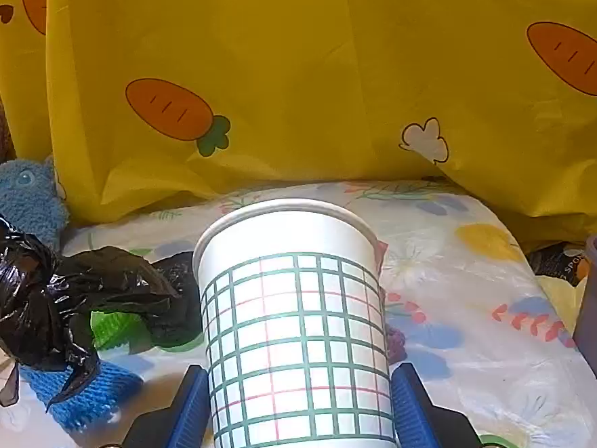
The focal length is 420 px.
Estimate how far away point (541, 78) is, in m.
0.426
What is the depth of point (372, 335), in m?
0.112
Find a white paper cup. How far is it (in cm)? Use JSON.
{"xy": [293, 319], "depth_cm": 10.6}
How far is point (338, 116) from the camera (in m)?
0.453
